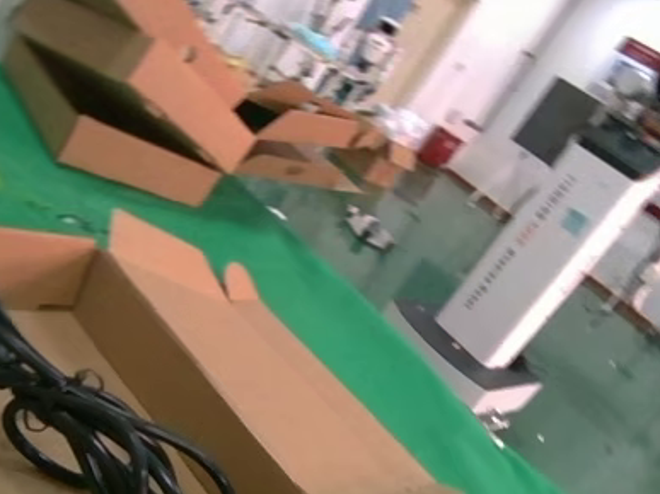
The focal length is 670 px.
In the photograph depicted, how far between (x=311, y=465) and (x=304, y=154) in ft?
1.656

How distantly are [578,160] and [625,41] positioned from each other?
504.2 cm

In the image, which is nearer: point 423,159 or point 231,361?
point 231,361

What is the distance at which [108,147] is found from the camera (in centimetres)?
67.8

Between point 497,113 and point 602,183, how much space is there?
5128 mm

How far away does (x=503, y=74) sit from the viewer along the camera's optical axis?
7.194 meters

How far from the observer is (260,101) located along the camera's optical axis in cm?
77.7

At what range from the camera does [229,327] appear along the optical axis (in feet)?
1.781

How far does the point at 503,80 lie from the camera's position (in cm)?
722.2

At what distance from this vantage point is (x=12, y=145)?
638 millimetres

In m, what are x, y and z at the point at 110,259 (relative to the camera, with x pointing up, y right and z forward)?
(-0.009, -0.151, 0.457)

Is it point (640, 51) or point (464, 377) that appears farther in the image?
point (640, 51)

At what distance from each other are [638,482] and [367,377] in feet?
10.648

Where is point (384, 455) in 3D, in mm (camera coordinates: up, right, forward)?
(-170, 44, 535)

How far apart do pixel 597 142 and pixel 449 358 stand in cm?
92.0

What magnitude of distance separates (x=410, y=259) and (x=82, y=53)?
3807 millimetres

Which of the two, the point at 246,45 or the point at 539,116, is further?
the point at 539,116

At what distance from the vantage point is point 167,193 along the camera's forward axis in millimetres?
746

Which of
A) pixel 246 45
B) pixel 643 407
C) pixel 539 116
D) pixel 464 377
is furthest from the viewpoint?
pixel 539 116

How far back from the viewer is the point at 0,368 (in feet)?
1.012

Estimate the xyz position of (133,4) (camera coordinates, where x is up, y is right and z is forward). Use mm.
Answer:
(219, -178, 612)

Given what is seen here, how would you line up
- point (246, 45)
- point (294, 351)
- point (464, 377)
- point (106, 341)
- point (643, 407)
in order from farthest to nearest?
point (246, 45) > point (643, 407) > point (464, 377) > point (294, 351) > point (106, 341)

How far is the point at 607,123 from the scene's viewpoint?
2505 millimetres
